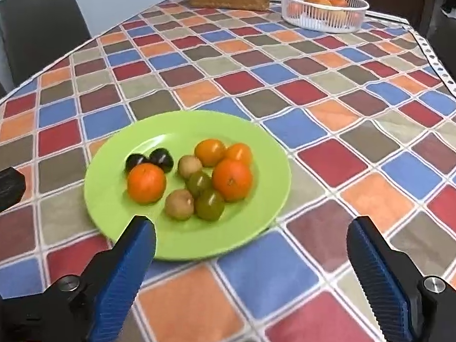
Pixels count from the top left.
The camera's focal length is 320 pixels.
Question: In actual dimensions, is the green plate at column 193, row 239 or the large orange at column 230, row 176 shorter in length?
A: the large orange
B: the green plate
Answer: A

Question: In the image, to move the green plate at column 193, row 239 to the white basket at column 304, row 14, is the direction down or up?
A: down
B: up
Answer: B

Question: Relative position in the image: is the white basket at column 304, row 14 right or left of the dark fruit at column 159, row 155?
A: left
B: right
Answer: B

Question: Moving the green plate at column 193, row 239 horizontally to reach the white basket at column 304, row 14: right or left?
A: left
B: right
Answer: B

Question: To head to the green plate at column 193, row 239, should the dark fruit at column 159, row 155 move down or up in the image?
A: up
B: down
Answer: B

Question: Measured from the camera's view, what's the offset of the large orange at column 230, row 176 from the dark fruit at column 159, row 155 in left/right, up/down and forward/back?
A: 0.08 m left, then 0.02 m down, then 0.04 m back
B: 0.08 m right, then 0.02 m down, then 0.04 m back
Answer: B

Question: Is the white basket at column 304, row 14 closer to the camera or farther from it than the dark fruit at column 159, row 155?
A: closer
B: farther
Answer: B

